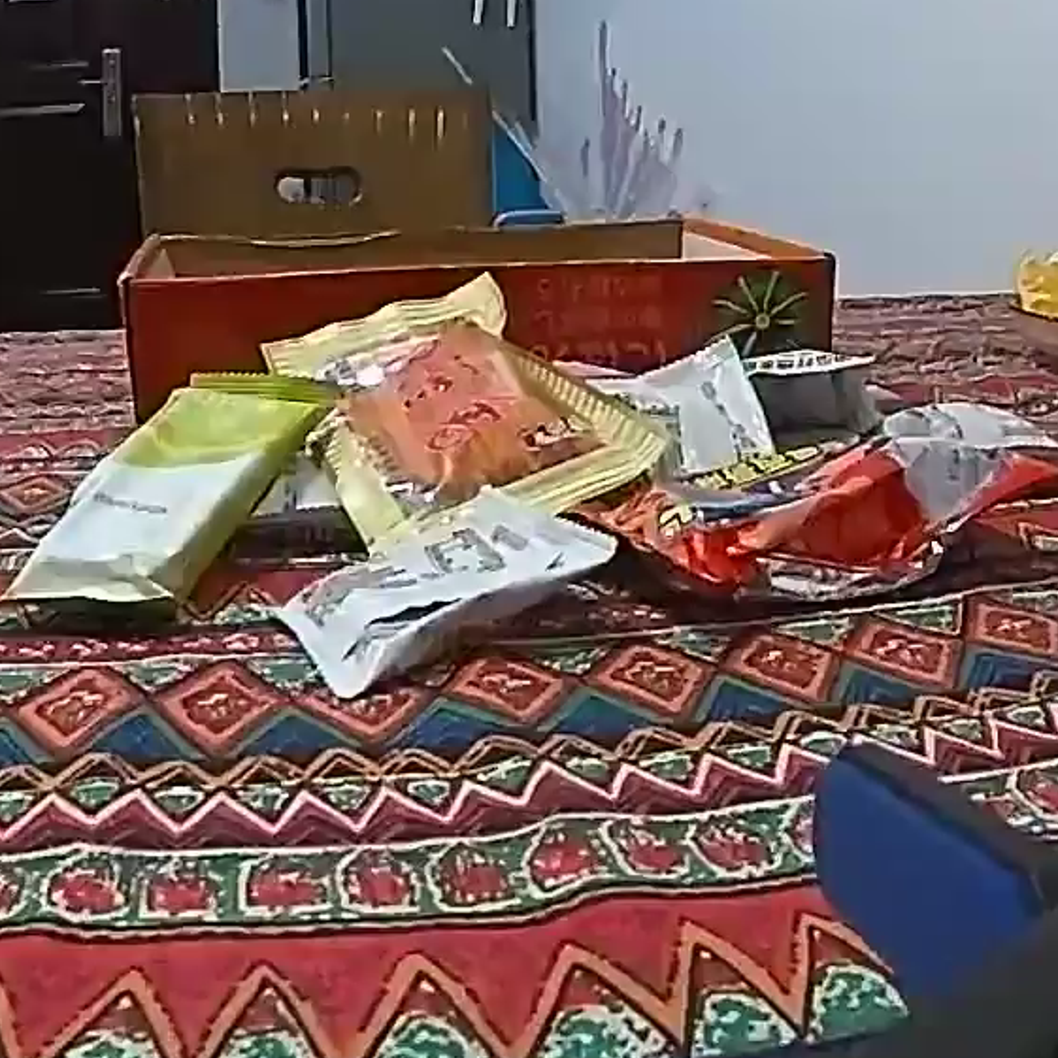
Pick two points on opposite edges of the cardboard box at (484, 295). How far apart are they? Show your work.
Real size ≈ 31.6 cm
Edge pixels: (126, 328), (834, 263)
Size in the image = √((834 − 126)² + (328 − 263)²) = 711 px
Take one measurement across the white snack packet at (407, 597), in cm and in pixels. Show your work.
Real size ≈ 7.6 cm
Edge pixels: (307, 653), (555, 517)
Size in the image = √((555 − 307)² + (653 − 517)²) = 283 px
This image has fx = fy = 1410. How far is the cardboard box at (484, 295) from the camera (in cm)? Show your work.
Depth = focal length × real size / size in the image = 1410 × 31.6 / 711 = 62.7 cm
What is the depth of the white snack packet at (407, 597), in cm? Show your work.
Depth = focal length × real size / size in the image = 1410 × 7.6 / 283 = 37.9 cm
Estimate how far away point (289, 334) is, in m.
0.595
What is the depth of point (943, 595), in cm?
37.4
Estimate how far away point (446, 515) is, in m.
0.401
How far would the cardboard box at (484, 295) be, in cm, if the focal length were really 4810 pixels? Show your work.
Depth = focal length × real size / size in the image = 4810 × 31.6 / 711 = 213.8 cm
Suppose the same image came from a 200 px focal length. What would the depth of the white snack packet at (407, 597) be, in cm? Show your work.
Depth = focal length × real size / size in the image = 200 × 7.6 / 283 = 5.4 cm
